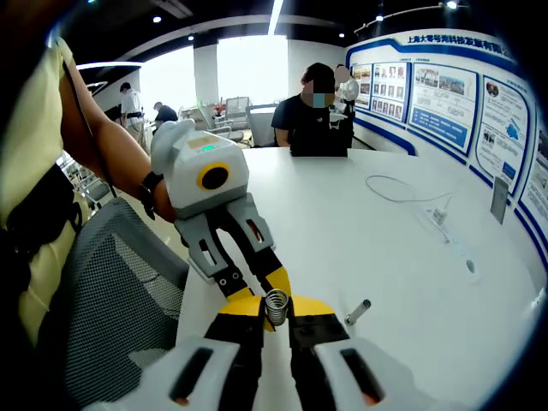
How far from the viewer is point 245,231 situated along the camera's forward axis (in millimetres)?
166

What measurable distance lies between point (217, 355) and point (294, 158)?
0.643 m

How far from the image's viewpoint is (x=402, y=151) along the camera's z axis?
2285 millimetres

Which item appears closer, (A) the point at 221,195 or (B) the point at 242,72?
(A) the point at 221,195

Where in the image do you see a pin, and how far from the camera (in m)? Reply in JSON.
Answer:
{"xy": [359, 311], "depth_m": 0.170}

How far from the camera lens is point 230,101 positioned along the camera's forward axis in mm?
2862

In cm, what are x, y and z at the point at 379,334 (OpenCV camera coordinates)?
(13.9, 16.8, 17.3)

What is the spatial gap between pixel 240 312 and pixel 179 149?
0.124 metres

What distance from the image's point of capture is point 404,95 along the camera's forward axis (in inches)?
73.28

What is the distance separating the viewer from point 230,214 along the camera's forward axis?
0.172m

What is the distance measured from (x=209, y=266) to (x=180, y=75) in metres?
4.795

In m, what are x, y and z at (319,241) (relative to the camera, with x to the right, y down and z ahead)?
(0.077, 0.054, 0.319)

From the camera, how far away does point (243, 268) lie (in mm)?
272

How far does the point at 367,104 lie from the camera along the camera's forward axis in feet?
9.686

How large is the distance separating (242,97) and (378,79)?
8.753 feet

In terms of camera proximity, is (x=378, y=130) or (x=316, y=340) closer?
(x=316, y=340)

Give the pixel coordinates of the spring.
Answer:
(274, 306)

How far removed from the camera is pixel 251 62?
3098 mm

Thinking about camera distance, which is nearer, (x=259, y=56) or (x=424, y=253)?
(x=424, y=253)
